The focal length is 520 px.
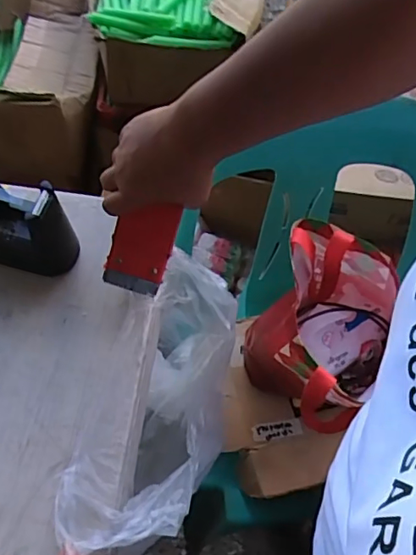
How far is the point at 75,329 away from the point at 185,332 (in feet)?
0.730

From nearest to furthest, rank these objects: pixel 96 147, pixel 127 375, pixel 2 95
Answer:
pixel 127 375 → pixel 2 95 → pixel 96 147

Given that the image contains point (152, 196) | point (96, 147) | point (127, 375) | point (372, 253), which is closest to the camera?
point (152, 196)

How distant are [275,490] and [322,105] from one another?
0.526 metres

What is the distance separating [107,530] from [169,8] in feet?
3.508

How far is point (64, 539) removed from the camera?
1.391 feet

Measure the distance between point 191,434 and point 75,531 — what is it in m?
0.149

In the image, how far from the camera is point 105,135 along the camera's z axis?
3.935ft

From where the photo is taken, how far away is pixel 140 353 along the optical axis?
51.5 centimetres

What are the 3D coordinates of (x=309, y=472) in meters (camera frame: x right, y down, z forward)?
(0.143, 0.276, 0.719)

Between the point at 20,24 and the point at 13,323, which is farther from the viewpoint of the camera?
the point at 20,24

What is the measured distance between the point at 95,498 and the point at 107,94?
970 millimetres

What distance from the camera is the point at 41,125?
1.122 metres

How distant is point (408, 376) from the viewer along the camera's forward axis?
0.721 ft

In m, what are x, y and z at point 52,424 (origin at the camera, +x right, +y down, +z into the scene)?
(-0.148, 0.140, 0.479)

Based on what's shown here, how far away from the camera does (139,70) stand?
1.139m

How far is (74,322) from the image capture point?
1.725ft

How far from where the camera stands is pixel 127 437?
1.574 ft

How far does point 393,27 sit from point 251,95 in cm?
9.7

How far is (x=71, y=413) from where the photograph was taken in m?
0.487

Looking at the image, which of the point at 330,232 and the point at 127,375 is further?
the point at 330,232

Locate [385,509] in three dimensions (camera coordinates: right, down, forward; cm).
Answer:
(6.6, 8.6, 18.8)

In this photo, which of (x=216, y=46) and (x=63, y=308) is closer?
(x=63, y=308)
